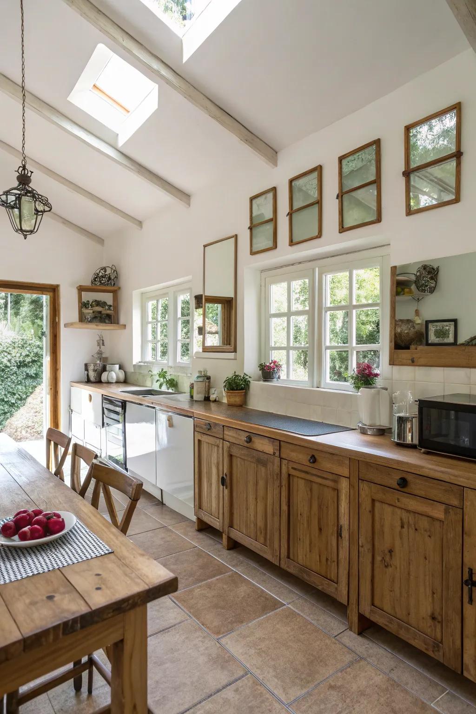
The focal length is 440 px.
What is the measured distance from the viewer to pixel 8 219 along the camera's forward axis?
5012 mm

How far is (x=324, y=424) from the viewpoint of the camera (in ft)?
8.84

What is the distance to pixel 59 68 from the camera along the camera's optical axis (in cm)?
306

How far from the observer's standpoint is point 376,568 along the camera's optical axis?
1936mm

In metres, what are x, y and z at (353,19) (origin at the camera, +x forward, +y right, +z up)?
(2.10, 0.55, 1.60)

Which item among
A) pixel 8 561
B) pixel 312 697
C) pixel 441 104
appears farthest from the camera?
pixel 441 104

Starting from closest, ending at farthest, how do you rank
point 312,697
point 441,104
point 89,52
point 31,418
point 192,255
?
point 312,697 → point 441,104 → point 89,52 → point 192,255 → point 31,418

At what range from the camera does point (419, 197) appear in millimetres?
2246

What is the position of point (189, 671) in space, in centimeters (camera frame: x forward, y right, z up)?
(183, -20, -130)

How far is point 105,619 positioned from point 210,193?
3460 mm

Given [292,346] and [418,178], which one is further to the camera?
[292,346]

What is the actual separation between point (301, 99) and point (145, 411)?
258 centimetres

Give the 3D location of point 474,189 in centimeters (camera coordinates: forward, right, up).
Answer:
(202, 108, 76)

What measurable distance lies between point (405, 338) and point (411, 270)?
352mm

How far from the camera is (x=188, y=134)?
3.23 metres

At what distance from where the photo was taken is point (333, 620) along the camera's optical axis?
7.08 ft

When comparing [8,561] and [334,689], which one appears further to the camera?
[334,689]

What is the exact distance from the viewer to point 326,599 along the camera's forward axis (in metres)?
2.34

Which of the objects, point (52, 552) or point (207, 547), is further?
point (207, 547)

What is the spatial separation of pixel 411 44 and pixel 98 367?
176 inches

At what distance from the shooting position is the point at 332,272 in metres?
2.92

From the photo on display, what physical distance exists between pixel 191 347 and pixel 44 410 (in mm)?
2397

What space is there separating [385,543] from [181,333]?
10.2ft
